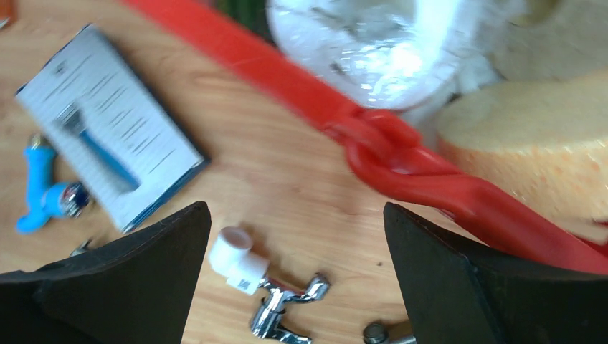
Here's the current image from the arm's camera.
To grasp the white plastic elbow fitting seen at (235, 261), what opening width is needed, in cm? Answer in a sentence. From the image, the width of the white plastic elbow fitting seen at (235, 261) is estimated at 5.7 centimetres.
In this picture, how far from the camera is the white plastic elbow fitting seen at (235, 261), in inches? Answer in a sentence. Seen from the camera, the white plastic elbow fitting seen at (235, 261) lies at a depth of 11.5 inches.
